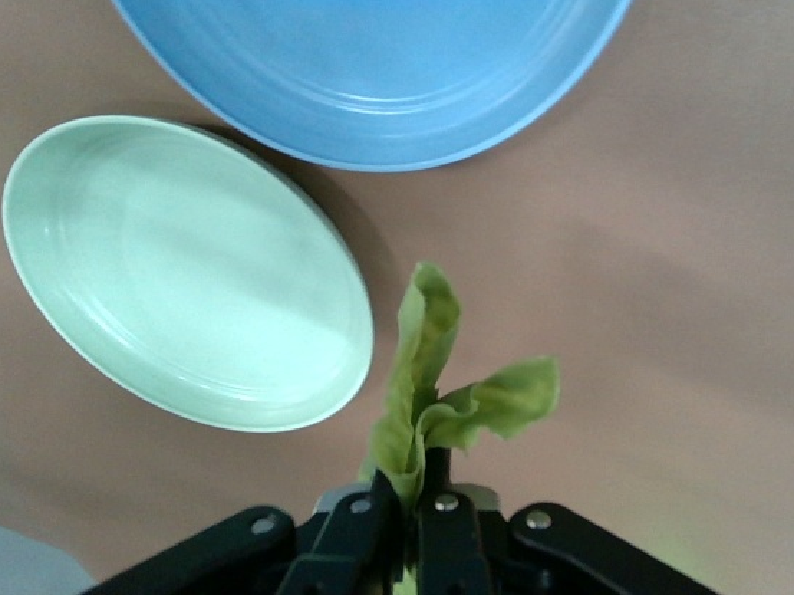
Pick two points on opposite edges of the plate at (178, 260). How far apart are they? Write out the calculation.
Actual span ≈ 19.1 cm
Edges: (19, 158), (359, 386)
Span in pixels = √((359 − 19)² + (386 − 158)²) = 409 px
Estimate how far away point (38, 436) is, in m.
0.438
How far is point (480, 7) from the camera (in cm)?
19.5
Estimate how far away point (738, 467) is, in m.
0.308
